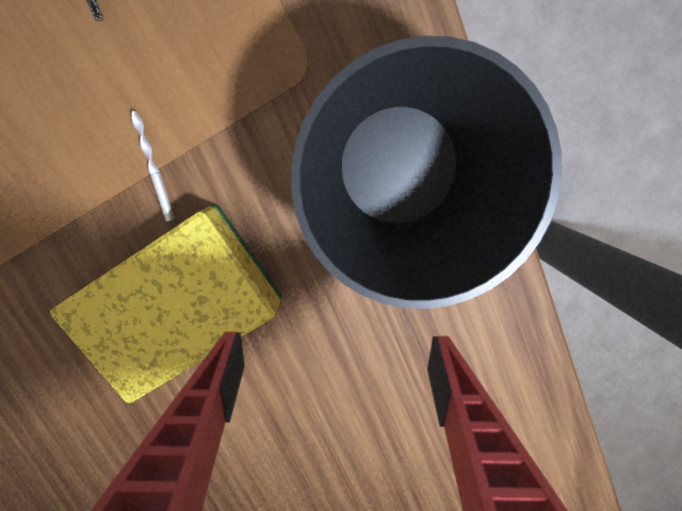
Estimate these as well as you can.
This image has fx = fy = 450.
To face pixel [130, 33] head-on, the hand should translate 0.098 metres left and 0.091 metres up.
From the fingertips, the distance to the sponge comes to 0.103 metres.
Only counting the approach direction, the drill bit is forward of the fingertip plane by 0.095 metres.
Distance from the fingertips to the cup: 0.110 metres.
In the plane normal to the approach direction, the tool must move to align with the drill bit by 0.093 metres left and 0.032 metres up.
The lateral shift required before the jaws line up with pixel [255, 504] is 0.053 metres left.
